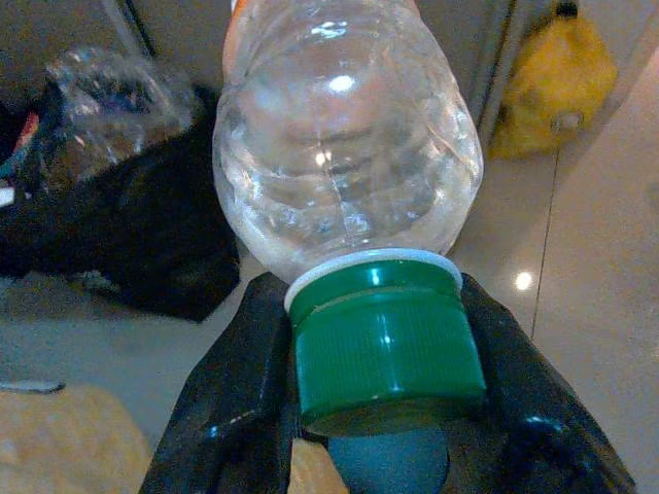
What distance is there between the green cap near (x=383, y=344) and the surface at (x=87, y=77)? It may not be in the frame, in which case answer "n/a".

0.764 metres

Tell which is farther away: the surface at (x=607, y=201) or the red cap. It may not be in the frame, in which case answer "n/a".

n/a

